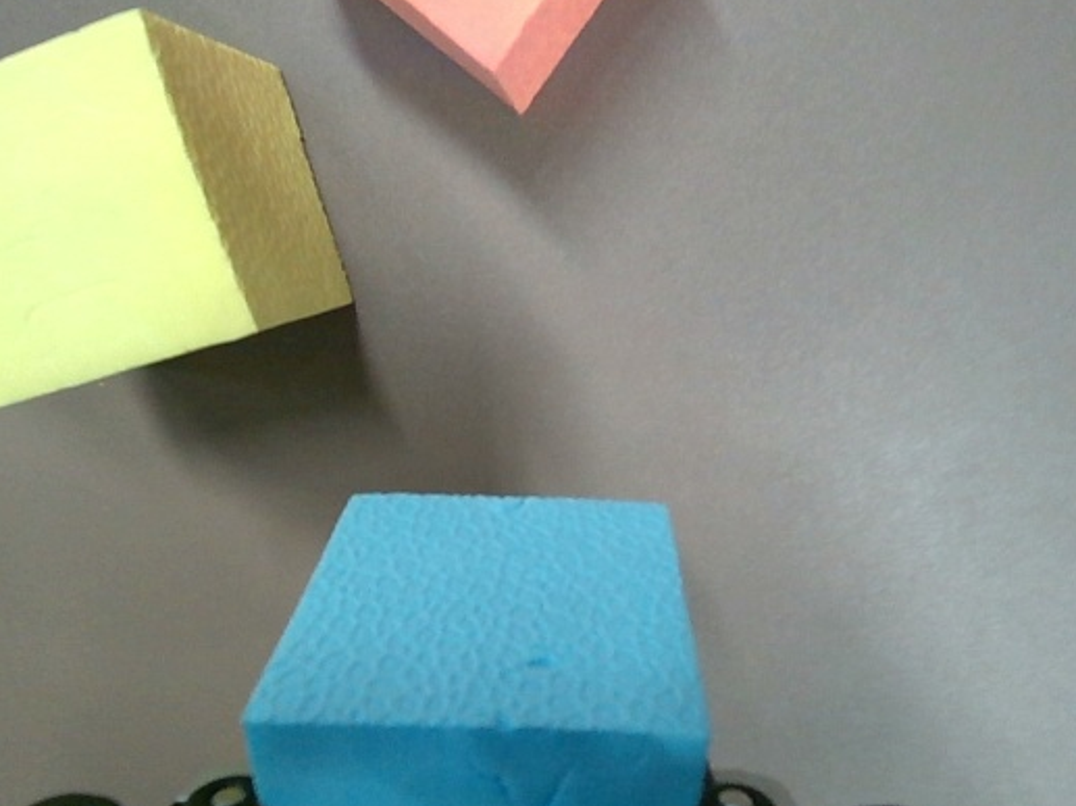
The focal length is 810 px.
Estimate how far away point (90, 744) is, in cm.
25.5
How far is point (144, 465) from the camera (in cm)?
22.9
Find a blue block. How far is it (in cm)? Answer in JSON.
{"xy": [481, 740], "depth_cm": 10.0}
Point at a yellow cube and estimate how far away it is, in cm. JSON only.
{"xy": [100, 200], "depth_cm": 15.0}
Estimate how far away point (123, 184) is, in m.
0.15
